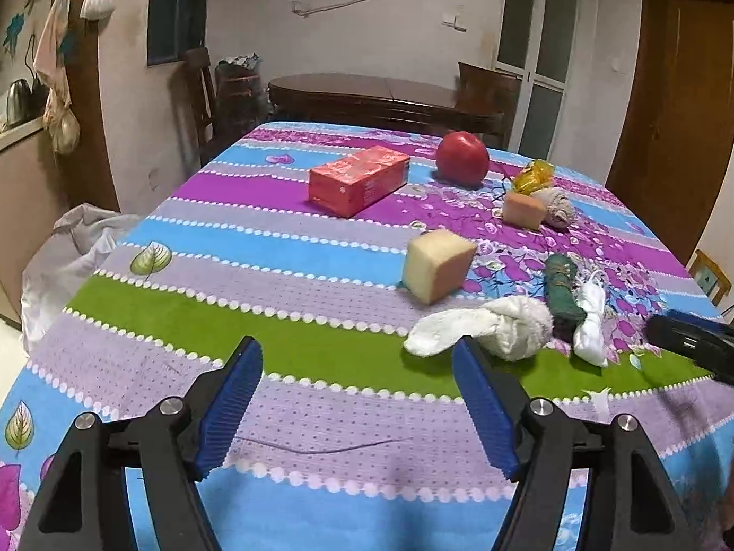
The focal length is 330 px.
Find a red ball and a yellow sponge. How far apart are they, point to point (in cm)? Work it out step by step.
Red ball: at (463, 157), depth ~ 41.6 cm
Yellow sponge: at (438, 265), depth ~ 22.6 cm
Offset in the image plane ~ 16.6 cm
Depth offset = 41.6 - 22.6 = 19.0 cm
Straight-line distance = sqrt(offset in the image plane**2 + depth offset**2) = sqrt(16.6**2 + 19.0**2) = 25.2 cm
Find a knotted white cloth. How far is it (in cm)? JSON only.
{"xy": [486, 326], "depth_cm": 18.9}
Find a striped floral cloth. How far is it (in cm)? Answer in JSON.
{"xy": [252, 239], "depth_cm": 29.2}
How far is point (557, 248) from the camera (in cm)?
33.0
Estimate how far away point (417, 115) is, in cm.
110.8
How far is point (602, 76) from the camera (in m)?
1.634
